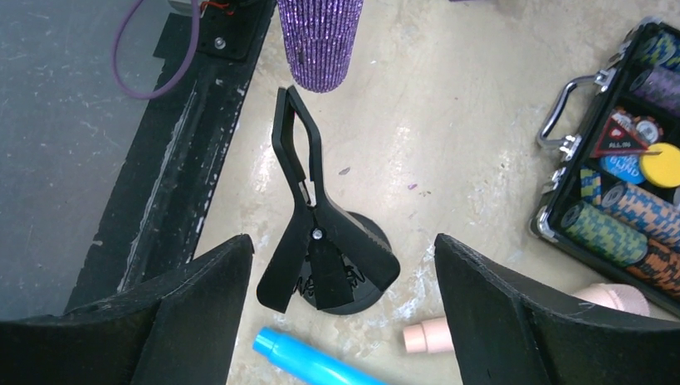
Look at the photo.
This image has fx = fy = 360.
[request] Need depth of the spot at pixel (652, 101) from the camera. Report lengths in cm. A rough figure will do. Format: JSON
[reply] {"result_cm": 40}
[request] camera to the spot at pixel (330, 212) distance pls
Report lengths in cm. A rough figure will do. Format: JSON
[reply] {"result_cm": 12}
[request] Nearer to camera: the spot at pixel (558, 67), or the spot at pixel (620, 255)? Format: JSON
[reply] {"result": "spot at pixel (620, 255)"}
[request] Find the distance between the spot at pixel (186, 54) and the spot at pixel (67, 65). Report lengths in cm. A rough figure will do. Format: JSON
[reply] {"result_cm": 16}
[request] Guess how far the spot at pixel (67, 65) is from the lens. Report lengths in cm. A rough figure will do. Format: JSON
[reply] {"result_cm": 46}
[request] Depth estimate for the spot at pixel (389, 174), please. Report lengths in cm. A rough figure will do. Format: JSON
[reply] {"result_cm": 41}
